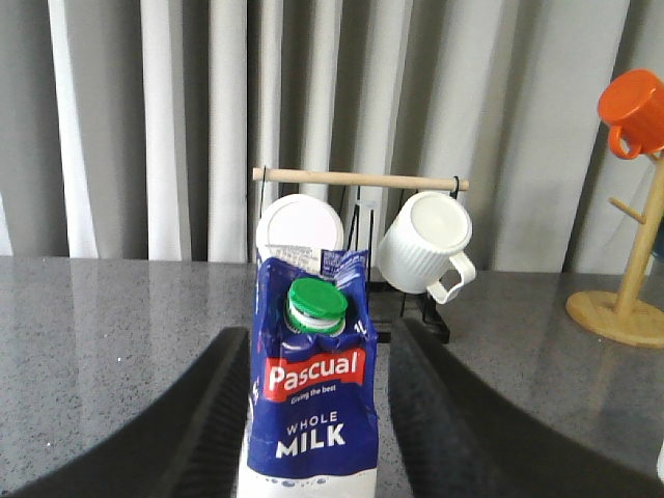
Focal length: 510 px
true width of the cup at pixel 425,241:
10 cm
the cup at pixel 425,241 depth value:
51 cm
